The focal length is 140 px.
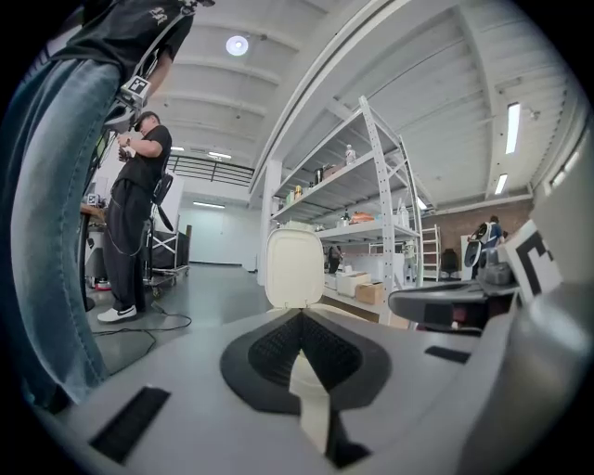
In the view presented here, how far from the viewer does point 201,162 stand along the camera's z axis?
382.7 cm

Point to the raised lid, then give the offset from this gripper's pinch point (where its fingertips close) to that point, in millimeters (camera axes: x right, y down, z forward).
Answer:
(294, 268), offset (-19, 36, 294)

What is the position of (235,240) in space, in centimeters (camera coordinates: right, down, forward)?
(-224.5, 9.3, 471.6)

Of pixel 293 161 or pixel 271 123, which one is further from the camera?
pixel 271 123

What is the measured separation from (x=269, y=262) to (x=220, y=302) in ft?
4.589

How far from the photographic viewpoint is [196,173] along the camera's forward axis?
3.745 meters

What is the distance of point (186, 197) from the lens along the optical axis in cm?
404.3

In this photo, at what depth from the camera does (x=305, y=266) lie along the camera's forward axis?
0.417 m

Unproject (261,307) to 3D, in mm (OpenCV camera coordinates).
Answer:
(-398, 743, 1379)

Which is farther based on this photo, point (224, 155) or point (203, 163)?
point (224, 155)

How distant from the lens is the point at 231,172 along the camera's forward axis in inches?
166.78

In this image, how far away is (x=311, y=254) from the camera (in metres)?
0.432

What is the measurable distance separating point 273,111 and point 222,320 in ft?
17.486

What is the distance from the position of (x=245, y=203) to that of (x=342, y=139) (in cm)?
412.9

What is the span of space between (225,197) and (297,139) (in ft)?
10.031

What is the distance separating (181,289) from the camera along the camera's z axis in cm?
145.8

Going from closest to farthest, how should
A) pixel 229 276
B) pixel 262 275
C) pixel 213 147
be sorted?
pixel 262 275
pixel 229 276
pixel 213 147

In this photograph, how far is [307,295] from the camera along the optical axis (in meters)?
0.394
